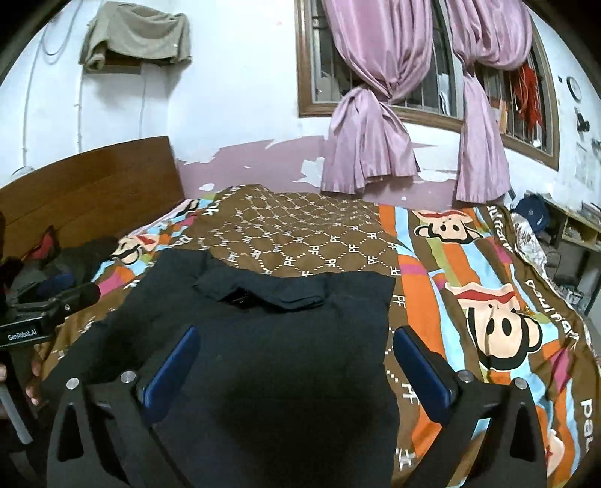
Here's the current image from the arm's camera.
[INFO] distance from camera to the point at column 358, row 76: 88.9 centimeters
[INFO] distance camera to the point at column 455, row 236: 78.3 centimeters
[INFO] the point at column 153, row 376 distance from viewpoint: 6.4 centimeters
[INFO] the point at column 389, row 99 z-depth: 90.3 centimeters
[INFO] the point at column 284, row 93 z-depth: 100.2 centimeters
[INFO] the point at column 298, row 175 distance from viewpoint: 122.6 centimeters
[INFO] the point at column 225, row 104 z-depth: 108.4 centimeters
